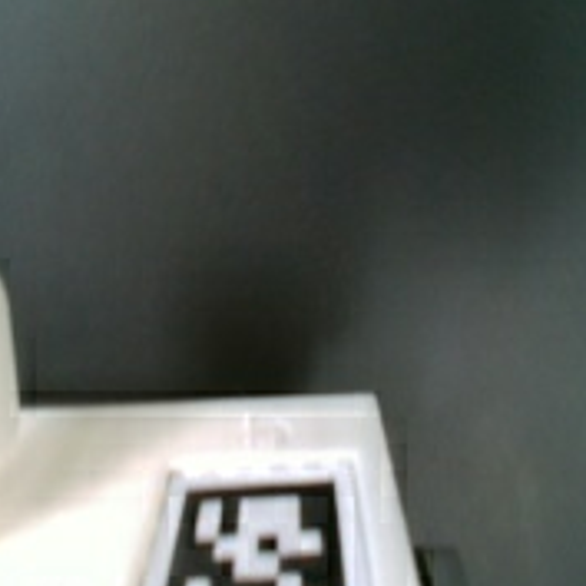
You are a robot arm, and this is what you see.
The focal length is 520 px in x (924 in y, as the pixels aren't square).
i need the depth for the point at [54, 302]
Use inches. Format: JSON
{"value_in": 4.1}
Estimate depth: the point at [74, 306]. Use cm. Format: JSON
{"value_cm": 10.5}
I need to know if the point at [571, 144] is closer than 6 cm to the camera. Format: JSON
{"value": false}
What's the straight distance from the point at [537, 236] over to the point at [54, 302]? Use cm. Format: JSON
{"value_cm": 9.6}
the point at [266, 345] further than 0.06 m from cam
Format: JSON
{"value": true}
